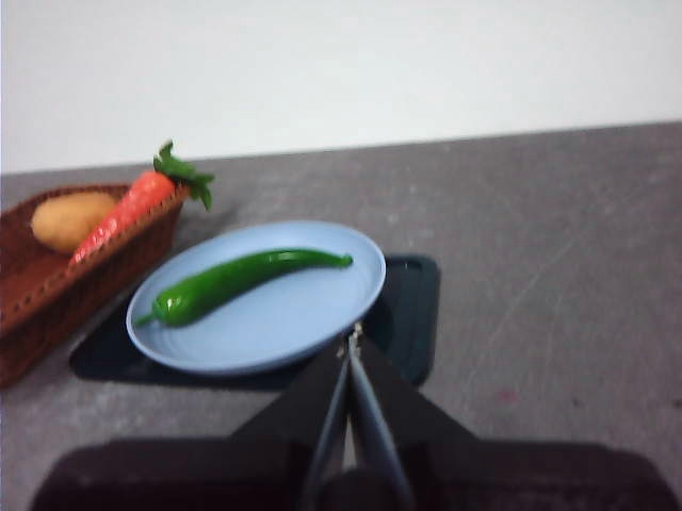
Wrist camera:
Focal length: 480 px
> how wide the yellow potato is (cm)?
6.4
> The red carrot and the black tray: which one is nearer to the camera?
black tray
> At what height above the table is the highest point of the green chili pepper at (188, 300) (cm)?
3.4
